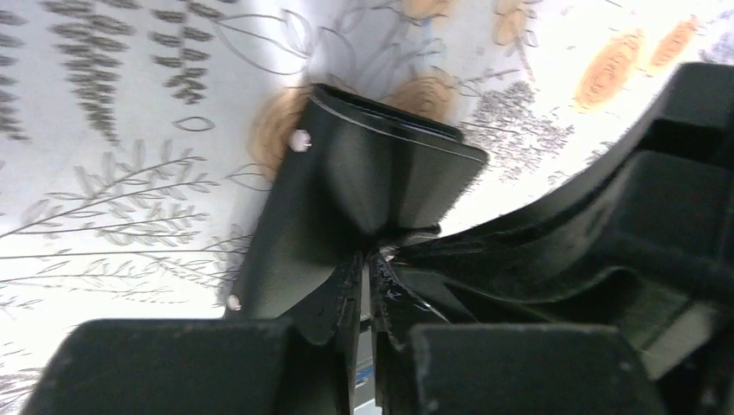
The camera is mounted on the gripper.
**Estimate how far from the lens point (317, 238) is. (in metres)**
About 0.137 m.

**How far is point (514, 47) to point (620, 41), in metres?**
It comes to 0.064 m.

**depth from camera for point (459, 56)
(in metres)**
Looks like 0.128 m.

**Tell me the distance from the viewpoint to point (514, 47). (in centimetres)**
The depth is 13.7 cm.

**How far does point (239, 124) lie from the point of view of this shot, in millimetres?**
I'd say 108 mm.

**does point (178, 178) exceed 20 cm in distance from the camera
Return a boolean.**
False

